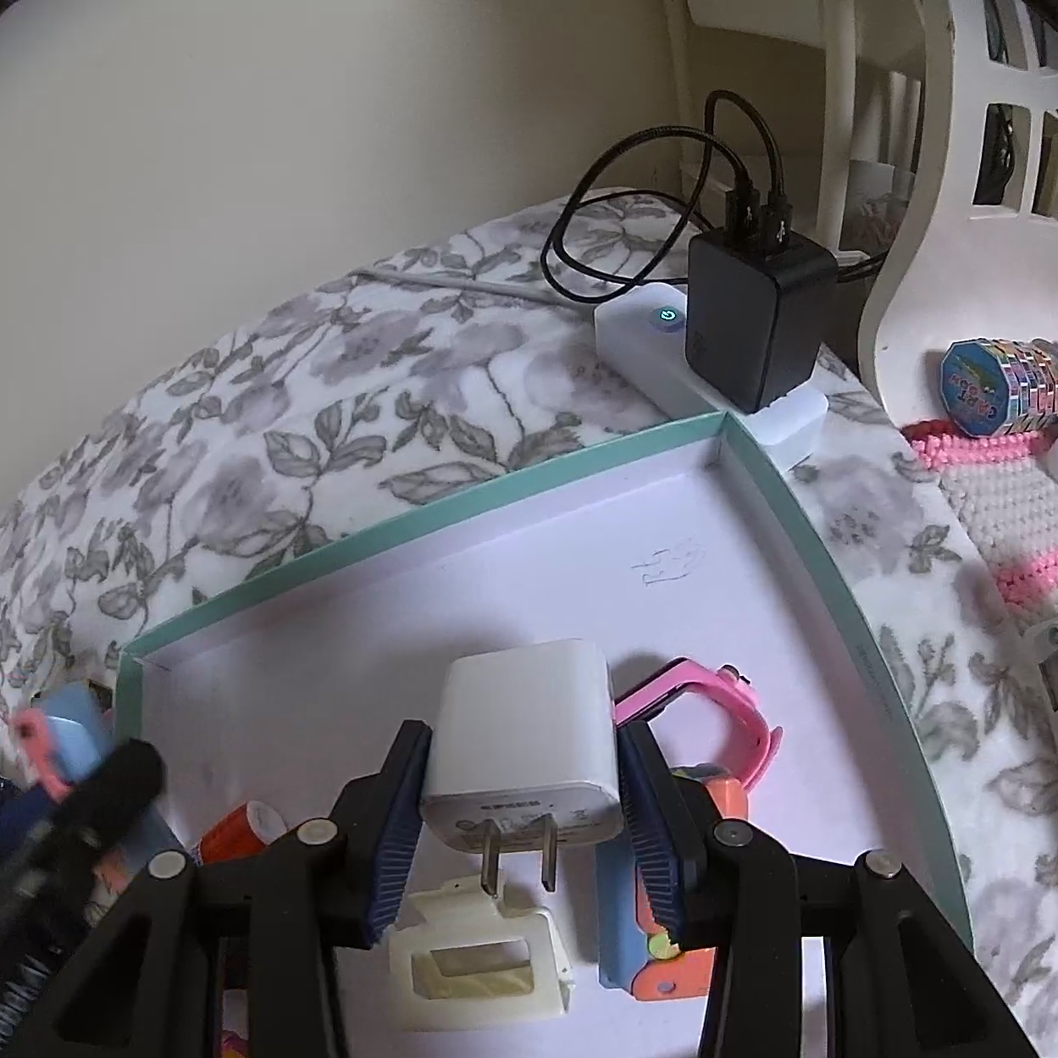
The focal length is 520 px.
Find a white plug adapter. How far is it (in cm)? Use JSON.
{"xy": [520, 774], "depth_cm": 9.8}
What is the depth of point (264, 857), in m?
0.069
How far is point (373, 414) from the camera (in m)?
0.263
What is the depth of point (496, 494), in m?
0.194
